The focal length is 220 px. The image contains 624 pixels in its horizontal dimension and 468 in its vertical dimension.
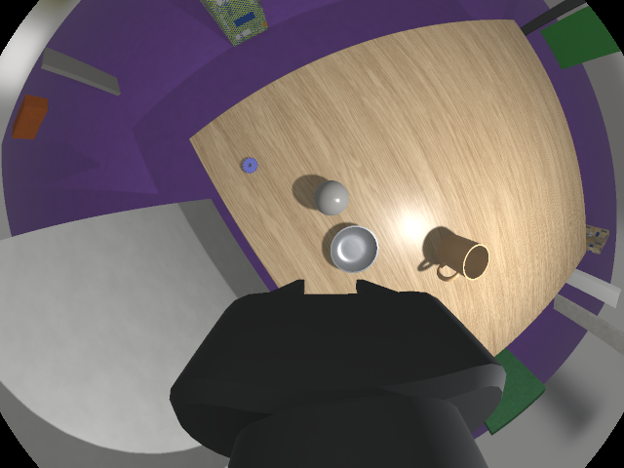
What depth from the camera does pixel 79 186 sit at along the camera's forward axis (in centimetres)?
108.0

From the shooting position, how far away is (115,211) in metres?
1.125

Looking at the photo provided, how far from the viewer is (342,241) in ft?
1.458

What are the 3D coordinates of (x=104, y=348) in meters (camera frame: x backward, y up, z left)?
(-0.261, -0.225, 0.406)

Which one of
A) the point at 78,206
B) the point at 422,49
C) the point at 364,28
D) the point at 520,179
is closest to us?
the point at 422,49

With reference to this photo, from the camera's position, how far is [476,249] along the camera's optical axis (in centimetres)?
39.1

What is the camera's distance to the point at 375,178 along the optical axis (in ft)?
1.391

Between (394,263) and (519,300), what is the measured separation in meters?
0.530

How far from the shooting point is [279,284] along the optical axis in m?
0.468

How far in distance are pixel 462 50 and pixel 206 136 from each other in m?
0.682

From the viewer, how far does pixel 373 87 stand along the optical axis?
1.263ft

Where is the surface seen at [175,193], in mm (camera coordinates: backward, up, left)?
(-1109, 233, 782)

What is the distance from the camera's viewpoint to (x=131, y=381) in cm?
27.3

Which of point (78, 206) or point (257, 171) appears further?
point (78, 206)

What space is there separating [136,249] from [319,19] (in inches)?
58.58

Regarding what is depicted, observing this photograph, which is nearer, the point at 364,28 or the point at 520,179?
the point at 520,179

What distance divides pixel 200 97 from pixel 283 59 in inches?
20.13
